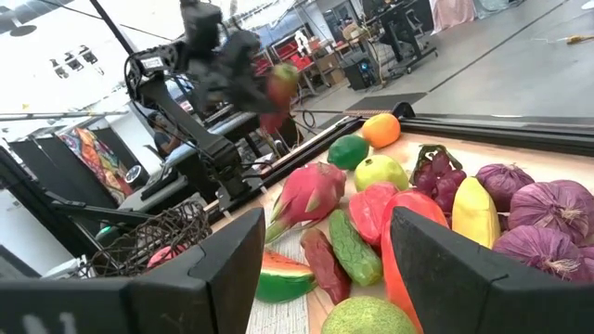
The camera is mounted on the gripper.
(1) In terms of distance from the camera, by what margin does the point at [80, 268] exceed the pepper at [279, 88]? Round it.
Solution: 0.2 m
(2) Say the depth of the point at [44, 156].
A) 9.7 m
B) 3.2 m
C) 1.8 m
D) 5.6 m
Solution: B)
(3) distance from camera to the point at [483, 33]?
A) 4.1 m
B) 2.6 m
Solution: A)
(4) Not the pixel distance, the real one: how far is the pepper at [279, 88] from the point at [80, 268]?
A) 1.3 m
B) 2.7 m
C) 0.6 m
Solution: C)
